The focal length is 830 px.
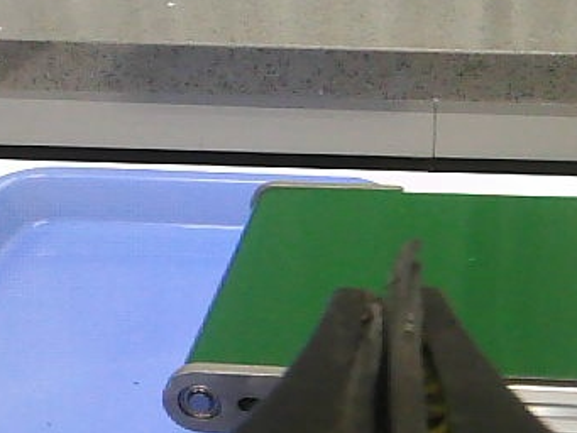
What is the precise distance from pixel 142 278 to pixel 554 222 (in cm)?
23.4

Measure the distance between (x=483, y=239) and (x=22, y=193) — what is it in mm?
306

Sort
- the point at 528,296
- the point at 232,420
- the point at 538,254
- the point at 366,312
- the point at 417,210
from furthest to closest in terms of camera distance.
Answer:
the point at 417,210
the point at 538,254
the point at 528,296
the point at 232,420
the point at 366,312

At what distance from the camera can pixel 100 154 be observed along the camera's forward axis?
2.167 feet

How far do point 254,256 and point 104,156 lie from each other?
31.0 centimetres

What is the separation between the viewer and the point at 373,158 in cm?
63.4

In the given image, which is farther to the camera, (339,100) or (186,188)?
(339,100)

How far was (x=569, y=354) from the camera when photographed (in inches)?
12.22

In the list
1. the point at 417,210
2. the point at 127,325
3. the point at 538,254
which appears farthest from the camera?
the point at 127,325

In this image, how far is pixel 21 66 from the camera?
62.4 cm

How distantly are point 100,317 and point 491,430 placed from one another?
401mm

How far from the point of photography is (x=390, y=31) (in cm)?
61.8

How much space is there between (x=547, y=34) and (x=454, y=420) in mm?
576

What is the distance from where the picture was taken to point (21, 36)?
61.8cm

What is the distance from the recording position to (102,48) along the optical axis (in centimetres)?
60.8

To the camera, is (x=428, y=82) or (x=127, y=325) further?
(x=428, y=82)

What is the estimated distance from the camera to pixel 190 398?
314mm

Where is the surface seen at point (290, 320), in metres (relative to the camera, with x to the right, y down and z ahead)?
(0.001, 0.042, 0.340)

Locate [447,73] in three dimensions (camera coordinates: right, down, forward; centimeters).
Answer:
(11.3, -10.2, 58.1)

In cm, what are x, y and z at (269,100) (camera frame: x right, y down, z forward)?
(-1.4, -8.5, 61.3)

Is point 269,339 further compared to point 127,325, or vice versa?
point 127,325

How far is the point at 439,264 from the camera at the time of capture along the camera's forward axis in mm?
373

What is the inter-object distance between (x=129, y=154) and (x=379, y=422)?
22.84 inches
